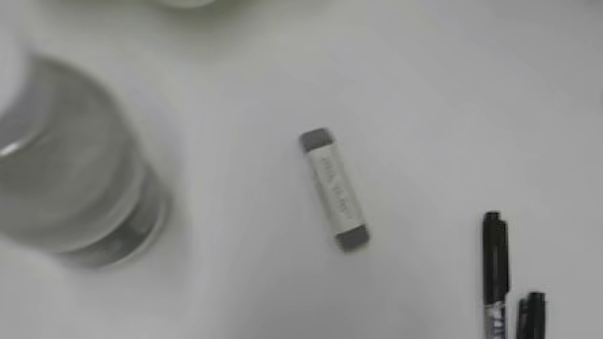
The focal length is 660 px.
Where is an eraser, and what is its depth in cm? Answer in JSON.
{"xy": [343, 209], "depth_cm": 33.7}
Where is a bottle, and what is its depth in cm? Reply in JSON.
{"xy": [38, 152], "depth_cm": 19.8}
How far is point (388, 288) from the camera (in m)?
0.346
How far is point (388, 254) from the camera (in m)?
0.348
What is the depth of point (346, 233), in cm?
33.6
